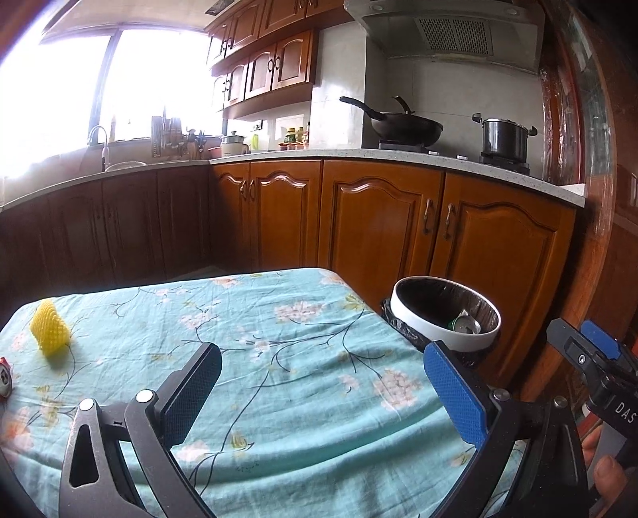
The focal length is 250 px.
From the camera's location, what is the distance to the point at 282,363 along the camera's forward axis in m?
0.28

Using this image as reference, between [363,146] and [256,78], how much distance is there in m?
0.98

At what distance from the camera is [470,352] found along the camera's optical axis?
11.87 inches

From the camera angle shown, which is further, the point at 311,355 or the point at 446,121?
the point at 446,121

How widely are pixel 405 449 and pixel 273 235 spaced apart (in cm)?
109.0

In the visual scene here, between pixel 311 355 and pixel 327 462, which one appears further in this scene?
pixel 311 355

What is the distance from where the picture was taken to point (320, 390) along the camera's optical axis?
0.810 feet

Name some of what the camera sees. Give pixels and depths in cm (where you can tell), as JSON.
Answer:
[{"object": "steel pot", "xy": [505, 140], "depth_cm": 63.6}, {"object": "yellow foam net", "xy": [50, 329]}, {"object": "pale countertop", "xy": [399, 157], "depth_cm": 69.7}, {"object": "teal floral cloth", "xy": [279, 351], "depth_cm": 30.2}, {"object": "red-and-white can", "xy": [5, 377]}, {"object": "black wok", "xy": [403, 128], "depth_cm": 82.4}]

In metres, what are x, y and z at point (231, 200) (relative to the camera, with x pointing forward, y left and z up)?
(1.288, 0.507, 0.412)

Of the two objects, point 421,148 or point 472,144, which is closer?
point 421,148

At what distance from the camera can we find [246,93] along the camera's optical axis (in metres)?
1.34

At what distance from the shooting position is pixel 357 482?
0.15 metres

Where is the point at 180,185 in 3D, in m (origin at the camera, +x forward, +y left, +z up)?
(1.249, 0.850, 0.533)

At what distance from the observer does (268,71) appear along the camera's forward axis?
1183 mm

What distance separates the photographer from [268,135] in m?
1.69

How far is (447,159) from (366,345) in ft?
1.98

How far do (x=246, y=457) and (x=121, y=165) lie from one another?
178.3cm

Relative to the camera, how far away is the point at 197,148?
152.8 centimetres
